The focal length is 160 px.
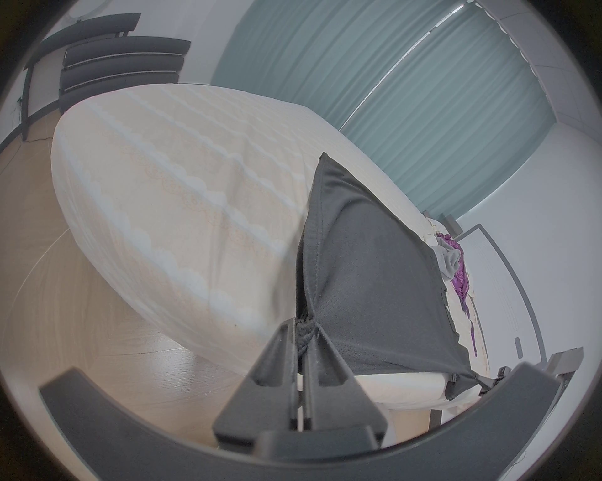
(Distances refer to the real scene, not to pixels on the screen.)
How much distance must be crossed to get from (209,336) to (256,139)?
0.31m

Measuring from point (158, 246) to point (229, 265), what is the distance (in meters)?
0.06

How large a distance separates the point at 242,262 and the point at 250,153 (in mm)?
183

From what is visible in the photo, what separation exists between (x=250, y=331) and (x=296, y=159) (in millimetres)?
300

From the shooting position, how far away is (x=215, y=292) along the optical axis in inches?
4.51

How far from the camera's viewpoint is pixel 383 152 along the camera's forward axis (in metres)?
1.38

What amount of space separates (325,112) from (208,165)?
64.62 inches

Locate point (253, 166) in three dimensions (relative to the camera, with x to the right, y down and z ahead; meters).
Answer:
(-0.067, -0.106, 0.215)

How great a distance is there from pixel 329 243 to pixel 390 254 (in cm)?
17.0

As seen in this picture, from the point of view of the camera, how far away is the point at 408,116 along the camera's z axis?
1090 millimetres

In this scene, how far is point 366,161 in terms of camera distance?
3.027 feet

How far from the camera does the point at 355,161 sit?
666 mm

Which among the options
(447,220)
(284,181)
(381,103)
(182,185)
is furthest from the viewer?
(447,220)

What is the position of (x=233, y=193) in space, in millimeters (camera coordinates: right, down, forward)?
(-74, -53, 167)

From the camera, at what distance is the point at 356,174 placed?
52.8 centimetres

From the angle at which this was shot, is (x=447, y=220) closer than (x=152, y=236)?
No

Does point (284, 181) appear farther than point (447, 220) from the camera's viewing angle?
No

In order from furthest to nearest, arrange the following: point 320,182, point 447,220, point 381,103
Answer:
point 447,220 → point 381,103 → point 320,182

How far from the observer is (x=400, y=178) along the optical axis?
58.50 inches

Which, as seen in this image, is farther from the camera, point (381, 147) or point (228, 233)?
point (381, 147)

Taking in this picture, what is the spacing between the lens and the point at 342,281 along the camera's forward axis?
18.6cm

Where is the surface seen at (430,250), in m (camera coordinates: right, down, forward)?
(0.502, 0.038, 0.531)

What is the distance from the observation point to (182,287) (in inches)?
4.17
